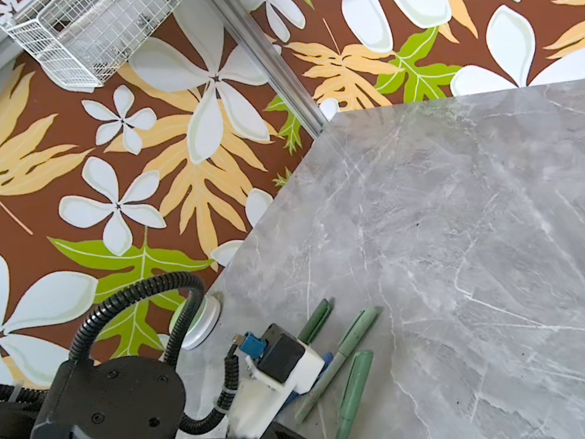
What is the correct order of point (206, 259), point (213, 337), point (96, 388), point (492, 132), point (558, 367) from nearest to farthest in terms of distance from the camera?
1. point (96, 388)
2. point (558, 367)
3. point (492, 132)
4. point (213, 337)
5. point (206, 259)

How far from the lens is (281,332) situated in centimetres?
32.0

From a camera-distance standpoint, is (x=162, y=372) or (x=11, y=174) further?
(x=11, y=174)

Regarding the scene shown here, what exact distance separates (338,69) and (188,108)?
273 mm

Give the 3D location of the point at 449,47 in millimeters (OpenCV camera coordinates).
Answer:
(220, -224, 563)

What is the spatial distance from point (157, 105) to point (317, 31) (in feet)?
0.964

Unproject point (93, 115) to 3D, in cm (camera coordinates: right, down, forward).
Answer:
(-29.2, -14.5, 73.5)

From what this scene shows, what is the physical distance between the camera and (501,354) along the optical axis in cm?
32.1

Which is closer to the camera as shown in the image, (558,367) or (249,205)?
(558,367)

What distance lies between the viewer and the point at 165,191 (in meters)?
0.797

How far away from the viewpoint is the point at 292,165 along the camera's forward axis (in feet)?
3.049

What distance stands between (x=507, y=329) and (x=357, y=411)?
16.2cm

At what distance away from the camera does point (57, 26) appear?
2.232ft

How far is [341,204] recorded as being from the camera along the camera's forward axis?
0.644 meters

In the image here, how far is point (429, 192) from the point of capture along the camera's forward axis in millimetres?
519

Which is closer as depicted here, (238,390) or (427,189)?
(238,390)

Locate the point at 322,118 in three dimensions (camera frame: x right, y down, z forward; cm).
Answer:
(7.2, -19.8, 91.0)

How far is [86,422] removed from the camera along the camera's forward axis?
0.241m

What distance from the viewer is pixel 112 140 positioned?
75.0 cm

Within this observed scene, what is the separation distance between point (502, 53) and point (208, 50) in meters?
0.520

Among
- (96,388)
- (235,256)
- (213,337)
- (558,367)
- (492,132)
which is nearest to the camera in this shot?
(96,388)

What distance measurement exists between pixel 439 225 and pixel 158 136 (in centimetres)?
51.9

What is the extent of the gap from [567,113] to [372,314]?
31.2cm
